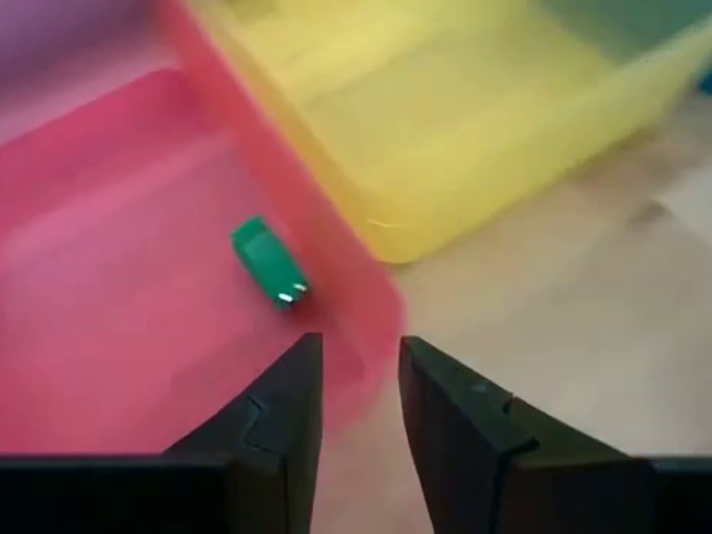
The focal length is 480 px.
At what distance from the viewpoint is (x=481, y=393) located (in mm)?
77

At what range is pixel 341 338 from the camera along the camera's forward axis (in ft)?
0.654

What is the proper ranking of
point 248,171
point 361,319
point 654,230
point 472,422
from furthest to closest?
1. point 248,171
2. point 654,230
3. point 361,319
4. point 472,422

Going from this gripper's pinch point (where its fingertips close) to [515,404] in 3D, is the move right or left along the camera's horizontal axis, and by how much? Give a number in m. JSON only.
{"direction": "right", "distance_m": 0.023}

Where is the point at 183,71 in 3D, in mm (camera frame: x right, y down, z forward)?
(-99, -111, 267)

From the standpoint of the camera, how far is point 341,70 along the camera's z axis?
27.2 cm

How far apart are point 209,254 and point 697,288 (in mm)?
207

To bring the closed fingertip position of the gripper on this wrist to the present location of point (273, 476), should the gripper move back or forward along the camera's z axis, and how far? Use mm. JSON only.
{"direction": "back", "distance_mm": 57}

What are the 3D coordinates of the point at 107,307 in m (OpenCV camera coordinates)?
(-0.115, 0.019, 0.212)

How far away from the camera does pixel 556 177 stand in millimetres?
228

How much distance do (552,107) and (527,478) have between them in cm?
23.4

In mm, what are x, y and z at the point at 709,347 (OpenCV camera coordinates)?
(134, 31, 192)

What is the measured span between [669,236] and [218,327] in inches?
7.74

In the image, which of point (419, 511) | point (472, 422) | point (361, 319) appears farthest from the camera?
point (361, 319)

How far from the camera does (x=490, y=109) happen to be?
0.251 m

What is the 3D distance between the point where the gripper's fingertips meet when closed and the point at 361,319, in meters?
0.081

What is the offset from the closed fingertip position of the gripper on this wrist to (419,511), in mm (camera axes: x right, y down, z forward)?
(21, 66, 60)

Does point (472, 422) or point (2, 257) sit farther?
point (2, 257)

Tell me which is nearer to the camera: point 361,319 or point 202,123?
point 361,319

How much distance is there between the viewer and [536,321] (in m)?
0.200

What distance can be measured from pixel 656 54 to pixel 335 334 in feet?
0.504

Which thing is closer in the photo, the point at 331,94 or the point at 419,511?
the point at 419,511

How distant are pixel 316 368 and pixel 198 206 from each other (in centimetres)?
17.1

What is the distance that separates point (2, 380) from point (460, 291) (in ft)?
0.670

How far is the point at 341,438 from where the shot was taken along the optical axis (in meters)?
0.182

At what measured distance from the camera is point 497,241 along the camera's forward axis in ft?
0.713

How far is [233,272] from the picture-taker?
21.6cm
